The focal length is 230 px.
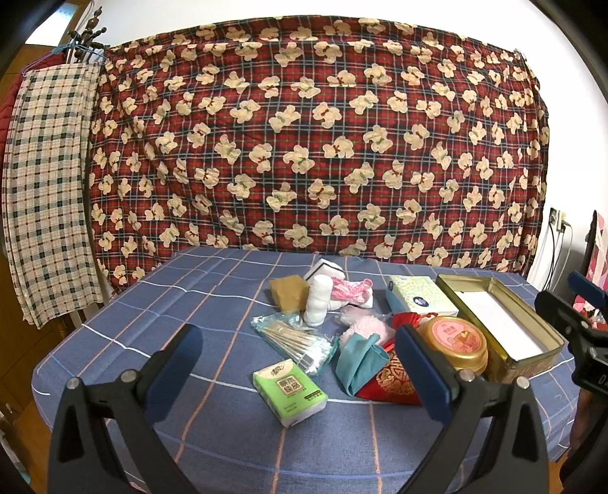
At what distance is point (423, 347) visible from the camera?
0.082 m

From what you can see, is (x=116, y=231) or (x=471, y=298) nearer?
(x=471, y=298)

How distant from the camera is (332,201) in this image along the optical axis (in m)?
0.576

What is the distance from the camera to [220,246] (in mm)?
682

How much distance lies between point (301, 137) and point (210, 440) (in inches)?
23.55

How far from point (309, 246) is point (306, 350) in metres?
0.396

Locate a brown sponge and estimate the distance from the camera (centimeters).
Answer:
(290,292), 37.0 centimeters

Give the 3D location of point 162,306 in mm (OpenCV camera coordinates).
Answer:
(-238, 82, 352)

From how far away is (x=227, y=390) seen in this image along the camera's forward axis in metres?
0.220

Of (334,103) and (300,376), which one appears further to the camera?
(334,103)

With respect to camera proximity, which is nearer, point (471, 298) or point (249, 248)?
point (471, 298)

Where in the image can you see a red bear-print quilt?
(304,133)

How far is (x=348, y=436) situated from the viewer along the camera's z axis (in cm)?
17.3

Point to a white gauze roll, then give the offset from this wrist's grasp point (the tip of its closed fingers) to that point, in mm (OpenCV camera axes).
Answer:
[317,300], offset (30, 25, 202)

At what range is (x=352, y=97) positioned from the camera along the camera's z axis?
0.479 m

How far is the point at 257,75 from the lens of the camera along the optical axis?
1.559 feet

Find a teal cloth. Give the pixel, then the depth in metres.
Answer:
[357, 363], 0.227 metres

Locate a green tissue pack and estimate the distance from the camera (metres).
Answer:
(291,396), 0.197 metres

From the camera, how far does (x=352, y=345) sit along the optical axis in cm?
25.1

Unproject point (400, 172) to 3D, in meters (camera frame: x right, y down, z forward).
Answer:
(0.268, -0.228, 0.532)

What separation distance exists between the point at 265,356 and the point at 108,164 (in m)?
0.842

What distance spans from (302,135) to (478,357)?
56.7 cm

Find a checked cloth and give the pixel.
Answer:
[46, 190]
